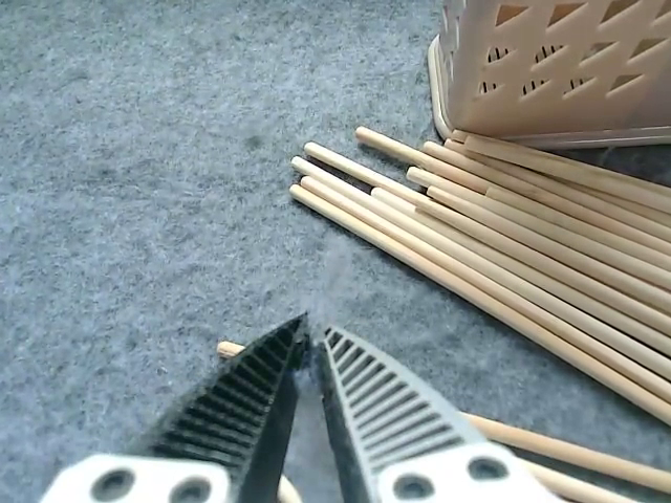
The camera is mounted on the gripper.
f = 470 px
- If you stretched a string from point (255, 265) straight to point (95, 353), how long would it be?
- 3 inches
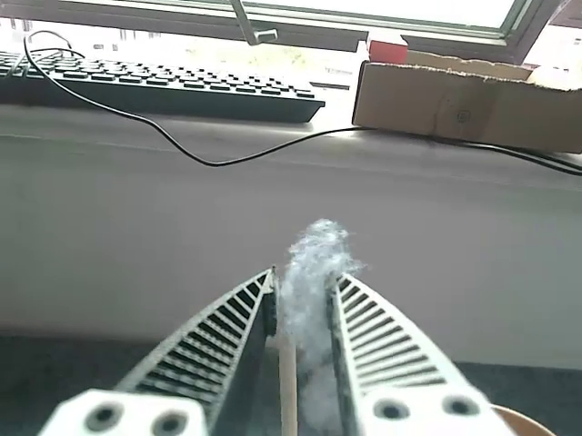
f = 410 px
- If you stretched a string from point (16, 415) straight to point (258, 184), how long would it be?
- 12 inches
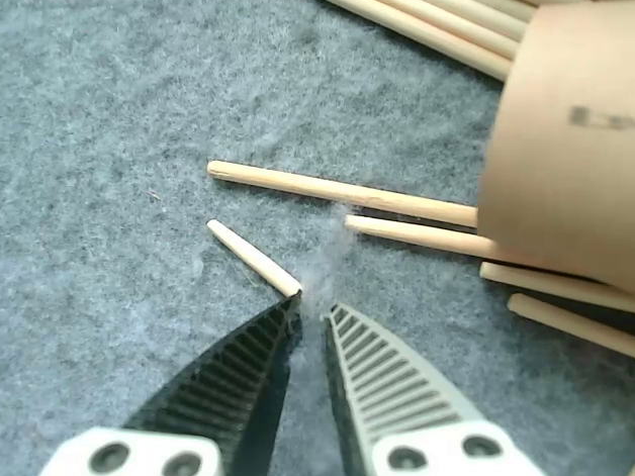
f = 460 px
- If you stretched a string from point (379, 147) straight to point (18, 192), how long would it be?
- 5 inches
